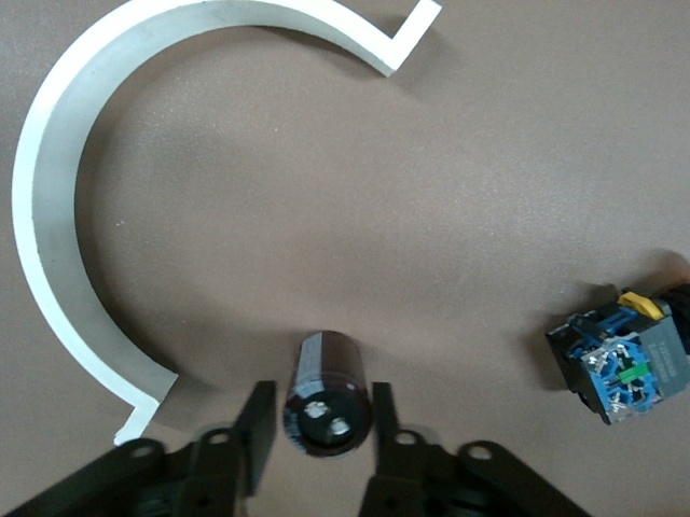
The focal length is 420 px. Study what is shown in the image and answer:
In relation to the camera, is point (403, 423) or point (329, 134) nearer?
point (329, 134)

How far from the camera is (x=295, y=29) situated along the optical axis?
157mm

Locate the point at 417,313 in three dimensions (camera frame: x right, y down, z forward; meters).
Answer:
(0.030, 0.022, 0.182)

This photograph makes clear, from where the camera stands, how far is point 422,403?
0.190m

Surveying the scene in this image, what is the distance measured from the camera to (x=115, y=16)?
130 mm

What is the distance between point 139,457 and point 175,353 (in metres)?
0.074

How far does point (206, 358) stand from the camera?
178 millimetres

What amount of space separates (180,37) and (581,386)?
0.210 metres

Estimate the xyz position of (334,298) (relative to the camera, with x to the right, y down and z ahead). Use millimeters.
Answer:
(-6, 15, 178)

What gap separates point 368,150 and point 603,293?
124mm

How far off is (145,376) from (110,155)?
3.41 inches

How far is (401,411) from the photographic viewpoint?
0.190 m

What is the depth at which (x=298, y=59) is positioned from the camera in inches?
6.28

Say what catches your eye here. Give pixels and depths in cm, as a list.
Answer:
- capacitor (323, 388): 13.3 cm

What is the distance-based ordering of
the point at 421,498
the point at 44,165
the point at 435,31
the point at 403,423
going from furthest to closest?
the point at 403,423
the point at 435,31
the point at 44,165
the point at 421,498

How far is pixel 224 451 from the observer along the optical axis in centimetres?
11.1

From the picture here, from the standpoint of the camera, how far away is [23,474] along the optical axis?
0.596 feet

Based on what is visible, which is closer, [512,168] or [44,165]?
[44,165]
